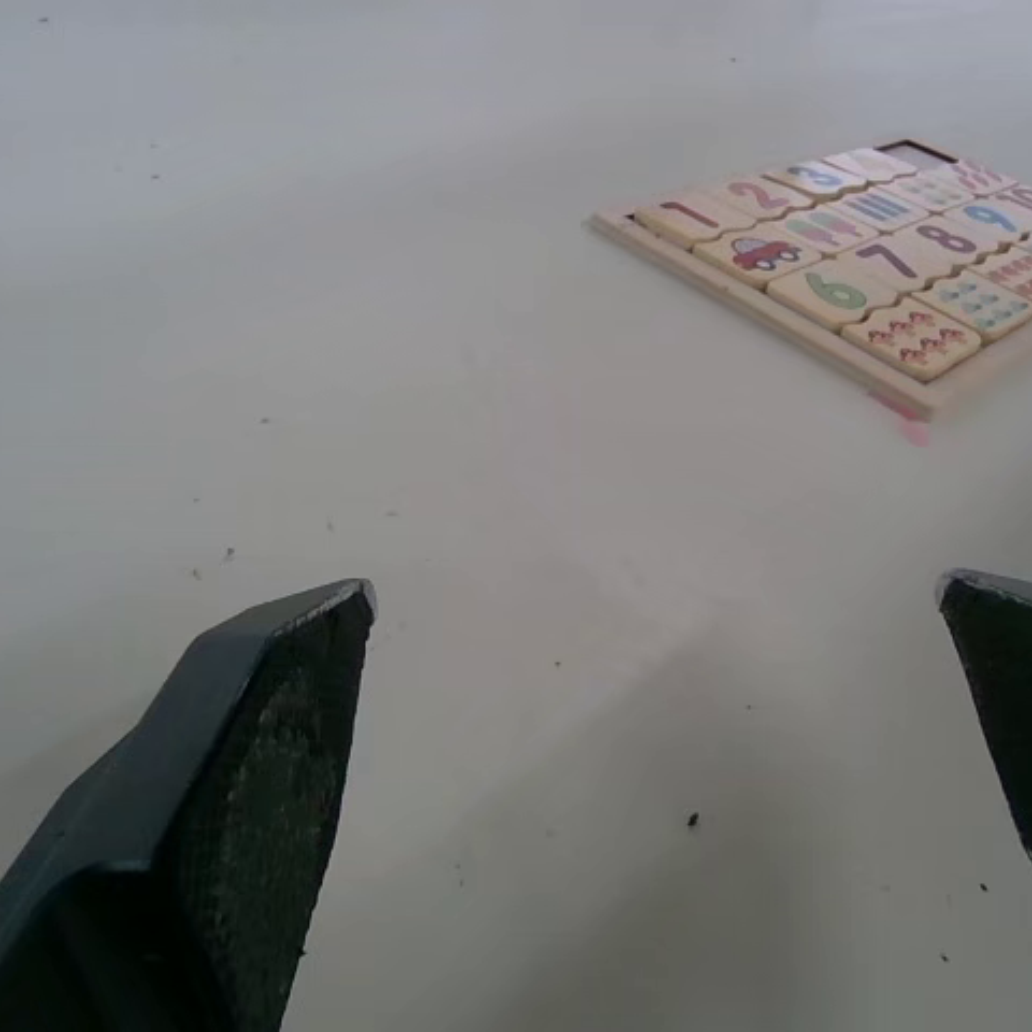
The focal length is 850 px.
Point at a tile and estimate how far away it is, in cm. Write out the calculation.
Pixel: (908, 334)
Endpoints: (868, 315), (958, 362)
Span in the image = √((958 − 868)² + (362 − 315)²) = 102 px
True span ≈ 2.8 cm
Distance from the camera = focal length × true span ÷ span in the image = 850 × 2.8 ÷ 102 = 23.3 cm
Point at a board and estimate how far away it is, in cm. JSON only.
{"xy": [936, 226], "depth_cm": 30.4}
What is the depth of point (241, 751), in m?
0.065
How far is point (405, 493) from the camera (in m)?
0.168
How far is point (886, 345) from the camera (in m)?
0.235
